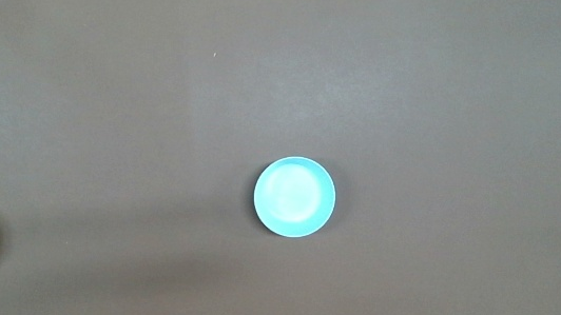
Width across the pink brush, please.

pink brush not found

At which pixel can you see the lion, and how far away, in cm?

not in this picture

